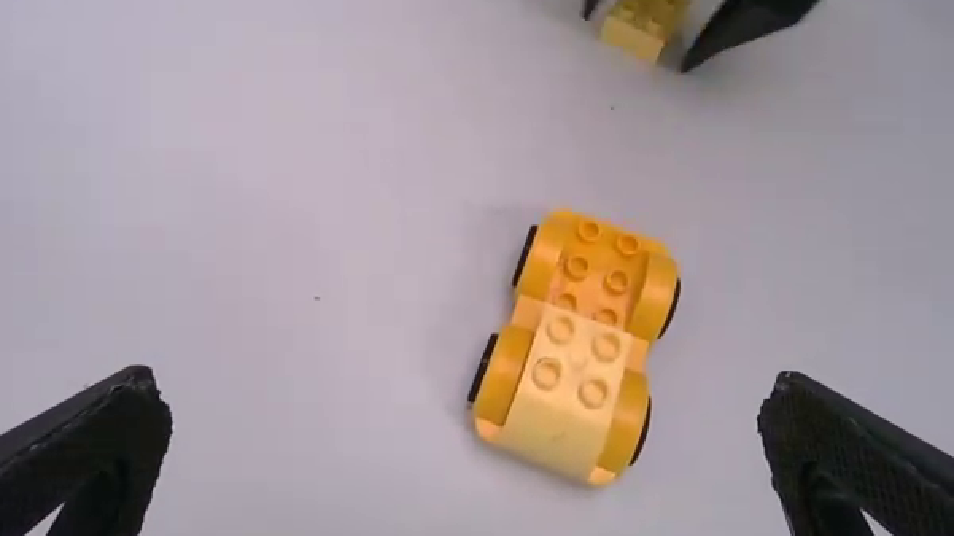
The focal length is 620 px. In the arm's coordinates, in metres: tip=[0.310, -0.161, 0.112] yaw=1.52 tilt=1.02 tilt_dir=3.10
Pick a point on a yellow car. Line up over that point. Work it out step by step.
Yellow car: pixel (560, 395)
Where the gripper would land: (471, 498)
Error right in the image ≈ 0.029 m
Error up in the image ≈ 0.026 m
Image right, in the arm's axes = (cos(yaw), sin(yaw)) = (cos(1.52), sin(1.52)) = (0.051, 0.999)
Image up, in the arm's axes = (-sin(yaw), cos(yaw)) = (-0.999, 0.051)
Move = error right × image right + error up × image up = 0.029 × (0.051, 0.999) + 0.026 × (-0.999, 0.051) = (-0.024, 0.030) m
Goal = tip + move = (0.310, -0.161) + (-0.024, 0.030) = (0.286, -0.131) m
Length of the move = √((-0.024)² + 0.030²) = 0.038 m
Lined up before moving (within 0.02 m)? 0.038 ≥ 0.02, so no
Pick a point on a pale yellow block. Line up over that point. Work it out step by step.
Pale yellow block: pixel (557, 427)
Where the gripper would land: (471, 498)
Error right in the image ≈ 0.027 m
Error up in the image ≈ 0.017 m
Image right, in the arm's axes = (cos(yaw), sin(yaw)) = (cos(1.52), sin(1.52)) = (0.051, 0.999)
Image up, in the arm's axes = (-sin(yaw), cos(yaw)) = (-0.999, 0.051)
Move = error right × image right + error up × image up = 0.027 × (0.051, 0.999) + 0.017 × (-0.999, 0.051) = (-0.016, 0.028) m
Goal = tip + move = (0.310, -0.161) + (-0.016, 0.028) = (0.294, -0.133) m
Length of the move = √((-0.016)² + 0.028²) = 0.032 m
Lined up before moving (within 0.02 m)? 0.032 ≥ 0.02, so no
